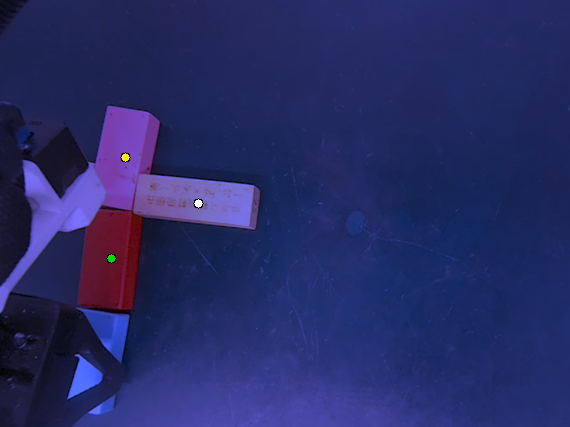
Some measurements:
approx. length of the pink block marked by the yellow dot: 6 cm
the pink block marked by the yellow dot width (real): 3 cm
